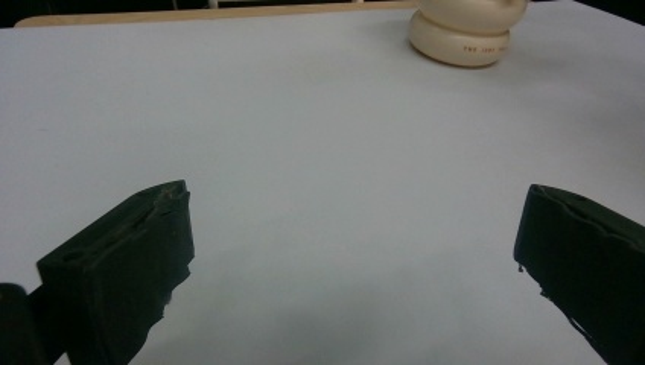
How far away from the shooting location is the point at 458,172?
0.213 metres

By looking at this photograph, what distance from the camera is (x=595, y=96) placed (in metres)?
0.309

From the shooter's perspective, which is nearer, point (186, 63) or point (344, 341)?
point (344, 341)

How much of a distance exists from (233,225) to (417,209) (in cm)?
10.2

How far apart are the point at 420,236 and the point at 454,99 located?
0.159 m

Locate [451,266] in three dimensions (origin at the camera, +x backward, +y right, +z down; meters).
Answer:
(-0.163, 0.063, 0.042)

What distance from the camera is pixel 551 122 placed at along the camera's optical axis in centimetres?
26.8

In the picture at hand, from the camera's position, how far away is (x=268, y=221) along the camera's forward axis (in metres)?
0.174

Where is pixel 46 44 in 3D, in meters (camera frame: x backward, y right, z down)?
(-0.294, -0.248, -0.124)

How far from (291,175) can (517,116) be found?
20.0 cm

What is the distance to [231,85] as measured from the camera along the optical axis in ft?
0.879

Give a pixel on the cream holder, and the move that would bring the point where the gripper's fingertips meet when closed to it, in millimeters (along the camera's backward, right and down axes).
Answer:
(464, 35), offset (-192, 123, -145)

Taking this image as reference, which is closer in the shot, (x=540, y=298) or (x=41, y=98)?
(x=540, y=298)

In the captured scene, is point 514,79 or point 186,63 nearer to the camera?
point 186,63

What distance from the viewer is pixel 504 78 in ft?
1.054

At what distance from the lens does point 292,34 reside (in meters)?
0.355

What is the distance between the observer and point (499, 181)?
0.211 meters

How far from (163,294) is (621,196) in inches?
10.44
